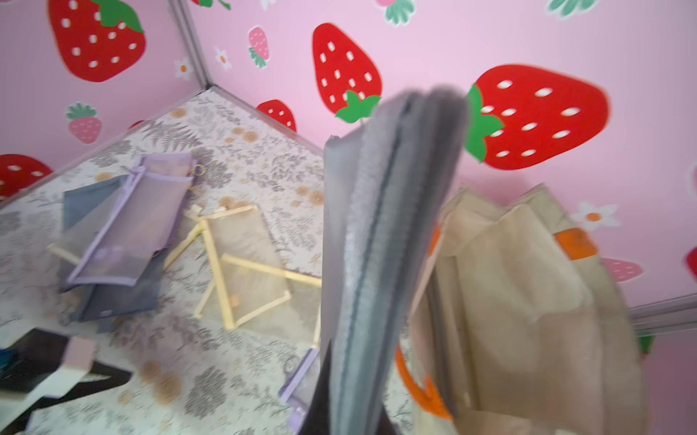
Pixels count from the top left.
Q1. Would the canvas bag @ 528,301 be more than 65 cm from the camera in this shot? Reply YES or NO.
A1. NO.

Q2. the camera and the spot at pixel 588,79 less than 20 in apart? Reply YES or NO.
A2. YES.

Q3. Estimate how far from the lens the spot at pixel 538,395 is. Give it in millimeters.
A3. 329 mm.

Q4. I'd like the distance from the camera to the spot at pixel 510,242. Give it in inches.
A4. 16.1 in.

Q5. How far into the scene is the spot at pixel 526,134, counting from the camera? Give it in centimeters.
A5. 39.1 cm.

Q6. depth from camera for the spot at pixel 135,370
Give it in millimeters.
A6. 382 mm.

